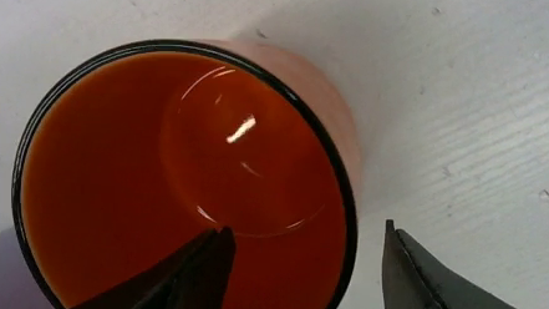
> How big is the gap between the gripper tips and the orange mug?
74 mm
